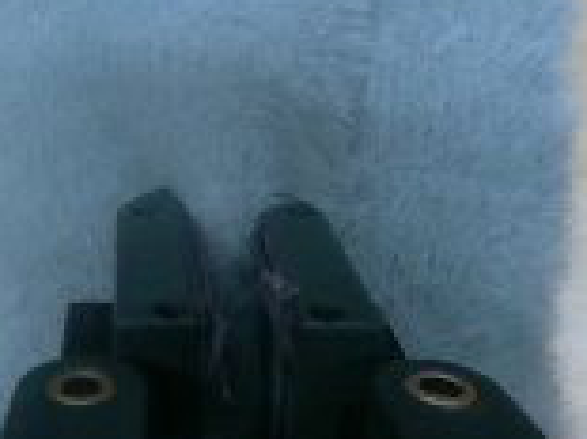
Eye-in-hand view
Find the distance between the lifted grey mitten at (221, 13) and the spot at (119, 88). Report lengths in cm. approx. 1.6 cm
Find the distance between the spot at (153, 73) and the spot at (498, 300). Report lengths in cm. approx. 6.0 cm
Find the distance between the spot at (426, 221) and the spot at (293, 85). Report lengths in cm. approx. 2.9 cm
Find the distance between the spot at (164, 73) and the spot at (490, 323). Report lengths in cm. approx. 5.8 cm
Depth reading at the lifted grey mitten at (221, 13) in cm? approx. 10.4 cm
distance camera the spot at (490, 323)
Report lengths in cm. approx. 12.3 cm
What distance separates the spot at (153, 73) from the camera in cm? approx. 10.1 cm
